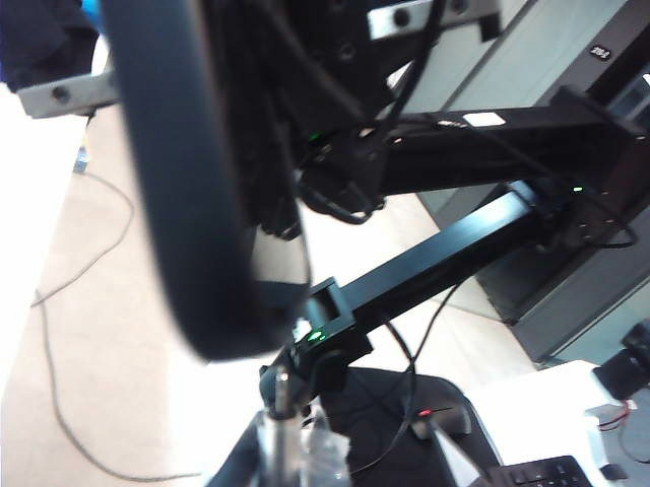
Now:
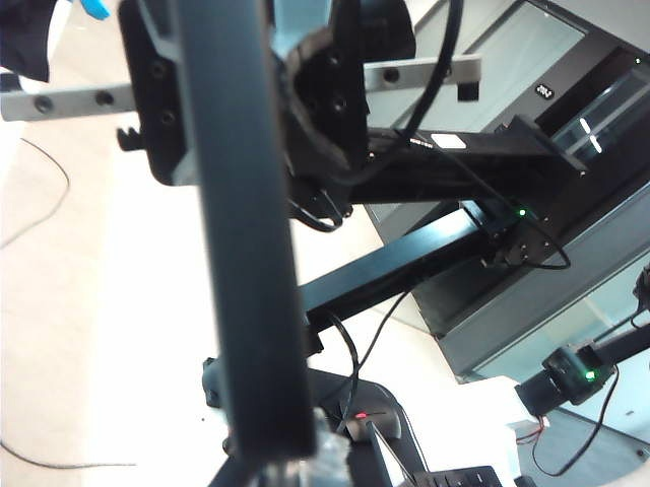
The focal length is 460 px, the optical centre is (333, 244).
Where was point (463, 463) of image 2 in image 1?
[540, 454]
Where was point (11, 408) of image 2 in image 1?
[99, 426]
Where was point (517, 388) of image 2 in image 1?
[596, 370]
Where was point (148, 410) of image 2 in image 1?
[225, 418]
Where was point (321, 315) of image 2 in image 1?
[368, 314]
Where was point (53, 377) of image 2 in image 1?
[134, 394]
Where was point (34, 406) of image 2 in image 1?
[119, 422]
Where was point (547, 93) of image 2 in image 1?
[604, 54]
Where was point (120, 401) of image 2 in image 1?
[197, 411]
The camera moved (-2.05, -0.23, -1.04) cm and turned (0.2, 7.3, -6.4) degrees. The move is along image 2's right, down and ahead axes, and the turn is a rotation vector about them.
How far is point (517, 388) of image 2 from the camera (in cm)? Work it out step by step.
Match in image 1: (596, 370)
Lens distortion: small
Without the rotation = (596, 370) rotated by (-0.2, -7.3, 6.4) degrees = (509, 388)
Disparity in x = 509 - 517 = -8 px, too small to triangulate
Estimated depth ~ 79.6 cm
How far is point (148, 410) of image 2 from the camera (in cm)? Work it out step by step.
Match in image 1: (225, 418)
Lens distortion: small
Without the rotation = (225, 418) rotated by (-0.2, -7.3, 6.4) degrees = (141, 410)
Disparity in x = 141 - 148 = -7 px, too small to triangulate
Estimated depth ~ 131.6 cm
